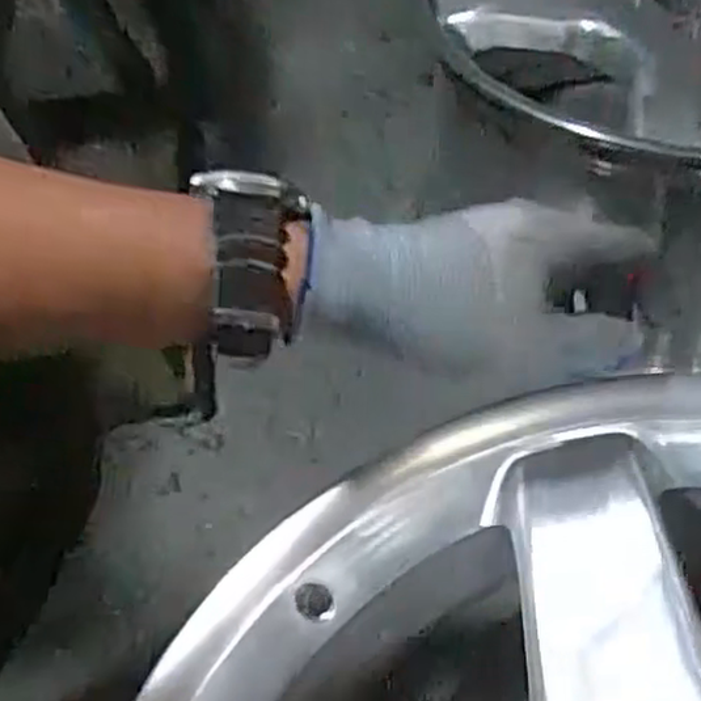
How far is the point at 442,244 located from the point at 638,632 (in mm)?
189

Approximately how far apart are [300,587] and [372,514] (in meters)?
0.048

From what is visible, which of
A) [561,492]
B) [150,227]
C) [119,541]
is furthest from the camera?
[119,541]

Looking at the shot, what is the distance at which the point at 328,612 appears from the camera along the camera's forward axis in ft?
1.398

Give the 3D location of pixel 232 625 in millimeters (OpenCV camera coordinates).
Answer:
(-53, 129, 418)

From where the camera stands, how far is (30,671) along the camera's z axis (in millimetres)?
621

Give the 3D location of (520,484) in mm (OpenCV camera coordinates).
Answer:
(82, 65, 415)

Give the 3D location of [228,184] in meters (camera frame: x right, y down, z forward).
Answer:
(-0.041, -0.058, 0.346)

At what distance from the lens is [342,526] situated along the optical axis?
0.422 meters

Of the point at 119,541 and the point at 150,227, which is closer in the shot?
the point at 150,227

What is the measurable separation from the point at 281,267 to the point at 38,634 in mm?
399

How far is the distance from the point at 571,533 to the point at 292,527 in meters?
0.132

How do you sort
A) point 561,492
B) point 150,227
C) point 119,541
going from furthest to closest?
point 119,541
point 561,492
point 150,227

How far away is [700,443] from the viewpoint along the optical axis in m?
0.404

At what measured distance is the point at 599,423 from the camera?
0.415 meters

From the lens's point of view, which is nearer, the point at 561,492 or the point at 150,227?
the point at 150,227

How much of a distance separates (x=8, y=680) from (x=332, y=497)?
0.318 meters

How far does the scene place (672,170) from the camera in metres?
0.650

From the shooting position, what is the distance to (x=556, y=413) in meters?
0.423

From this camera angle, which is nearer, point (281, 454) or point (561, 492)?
point (561, 492)

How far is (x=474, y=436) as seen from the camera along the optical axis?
0.426 meters

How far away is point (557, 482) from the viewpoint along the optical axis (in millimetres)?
407

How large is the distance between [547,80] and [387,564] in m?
0.526
